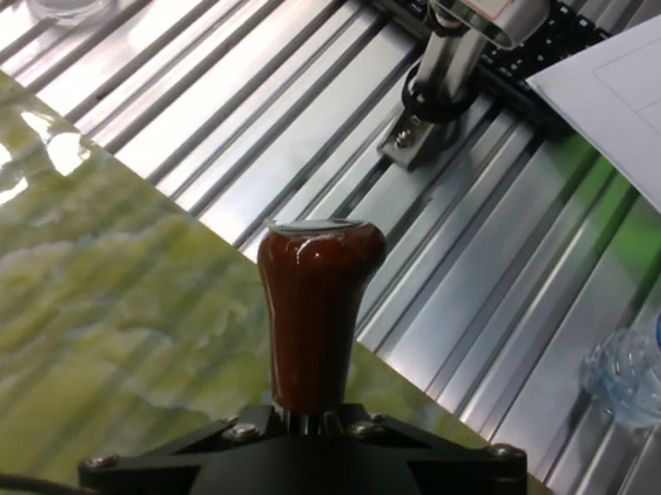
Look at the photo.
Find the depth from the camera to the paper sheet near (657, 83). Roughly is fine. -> 46cm
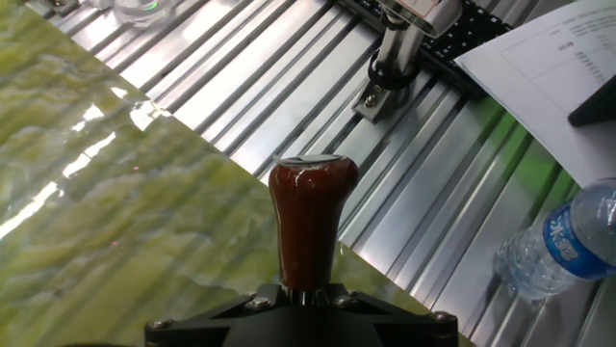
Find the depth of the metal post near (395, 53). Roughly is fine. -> 42cm
